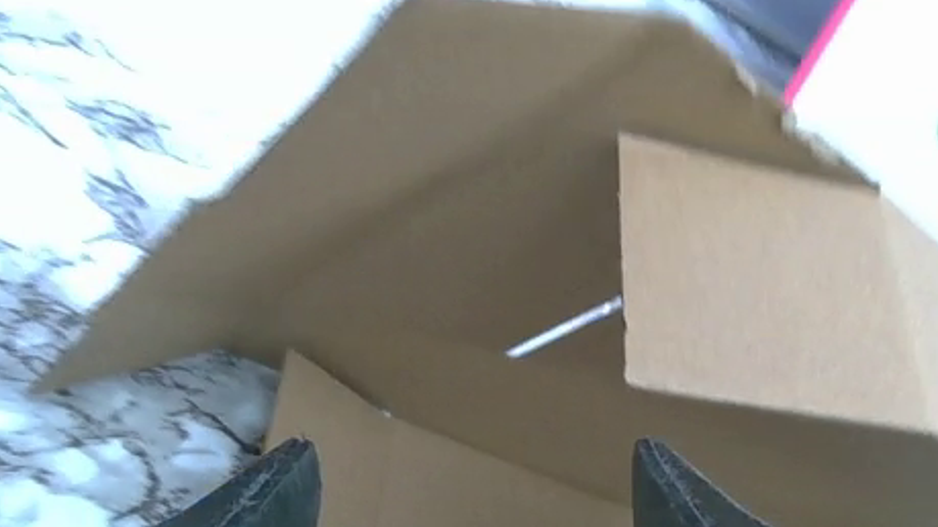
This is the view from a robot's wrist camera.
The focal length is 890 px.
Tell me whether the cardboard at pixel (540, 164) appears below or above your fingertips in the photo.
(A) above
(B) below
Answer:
A
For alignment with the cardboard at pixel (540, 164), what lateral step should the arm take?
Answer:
13 millimetres right
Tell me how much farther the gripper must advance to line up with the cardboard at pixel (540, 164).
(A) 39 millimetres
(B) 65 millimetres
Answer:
B
